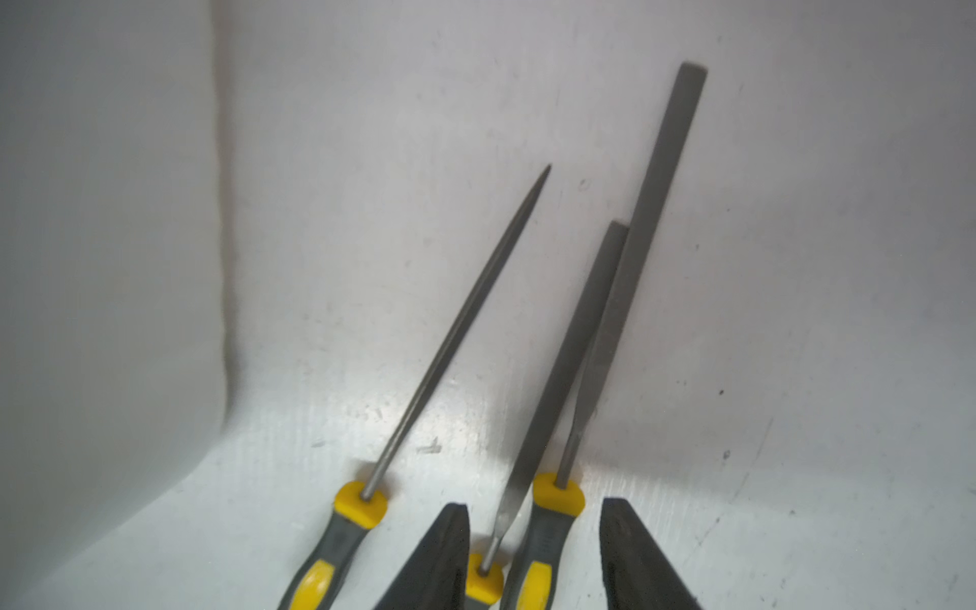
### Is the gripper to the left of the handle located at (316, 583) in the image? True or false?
false

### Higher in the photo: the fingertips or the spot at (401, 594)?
the fingertips

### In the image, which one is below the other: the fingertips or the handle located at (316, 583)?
the handle located at (316, 583)

